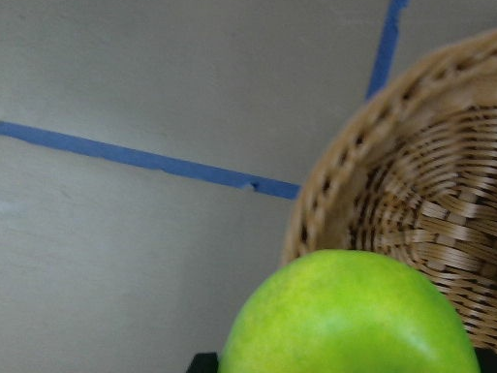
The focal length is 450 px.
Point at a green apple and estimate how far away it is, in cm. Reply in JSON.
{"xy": [348, 345], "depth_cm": 12.8}
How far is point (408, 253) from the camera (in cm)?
27.5
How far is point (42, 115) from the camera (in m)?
0.266
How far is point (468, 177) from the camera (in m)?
0.262
